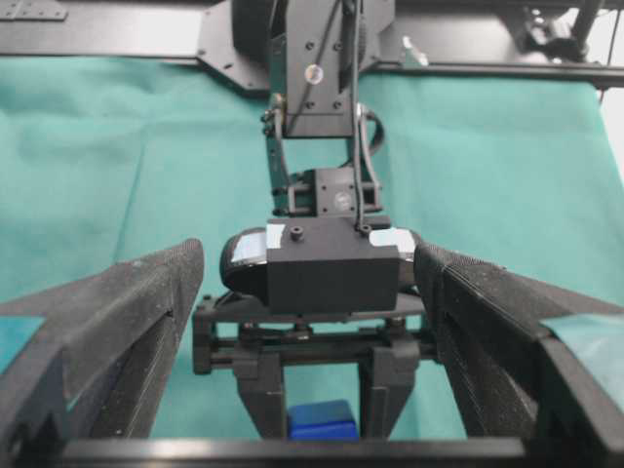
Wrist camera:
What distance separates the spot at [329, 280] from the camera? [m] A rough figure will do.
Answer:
Around 0.23 metres.
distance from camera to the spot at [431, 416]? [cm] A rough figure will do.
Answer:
Around 43 centimetres.
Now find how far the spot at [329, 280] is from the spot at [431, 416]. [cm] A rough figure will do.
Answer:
Best guess: 24 centimetres.
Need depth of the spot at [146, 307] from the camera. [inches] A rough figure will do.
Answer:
5 inches from the camera.
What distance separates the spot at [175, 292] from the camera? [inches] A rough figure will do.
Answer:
Looks like 6 inches.
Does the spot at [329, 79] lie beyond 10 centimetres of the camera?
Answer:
Yes.
